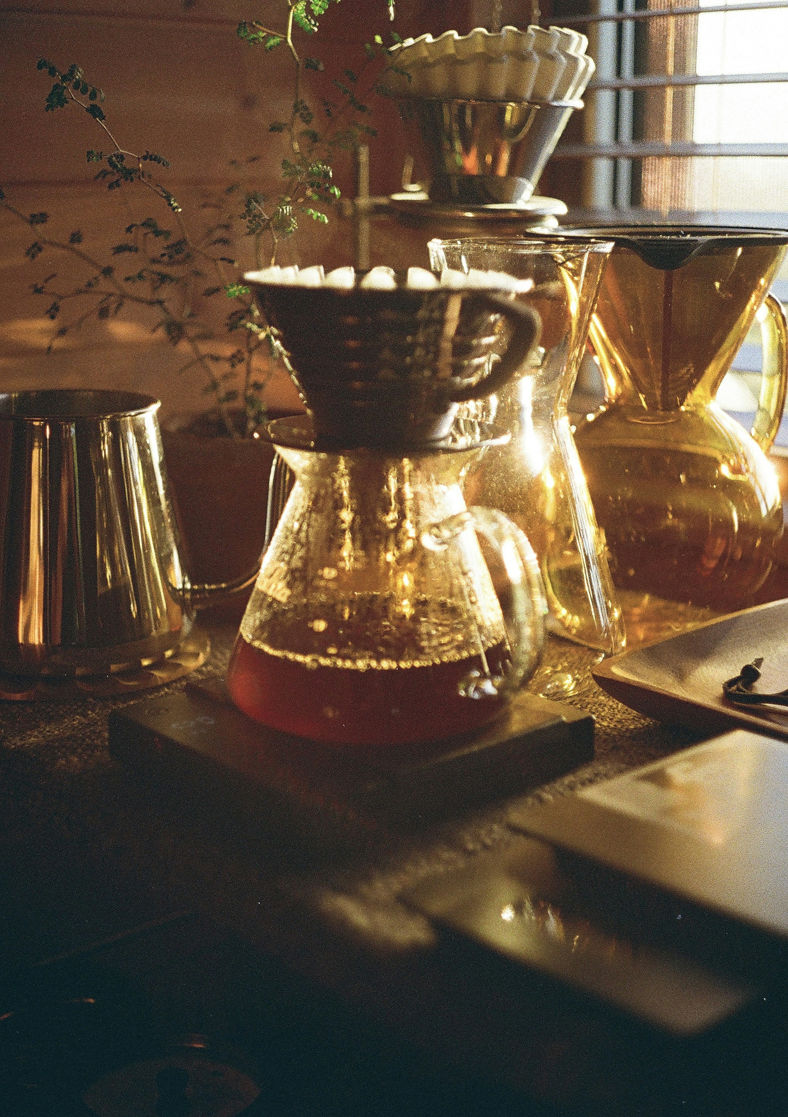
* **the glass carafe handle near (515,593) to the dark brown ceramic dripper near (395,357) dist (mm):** 131
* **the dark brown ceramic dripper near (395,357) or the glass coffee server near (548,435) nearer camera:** dark brown ceramic dripper
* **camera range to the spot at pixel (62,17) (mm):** 1265
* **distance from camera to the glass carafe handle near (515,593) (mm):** 797
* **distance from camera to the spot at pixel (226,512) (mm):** 1020
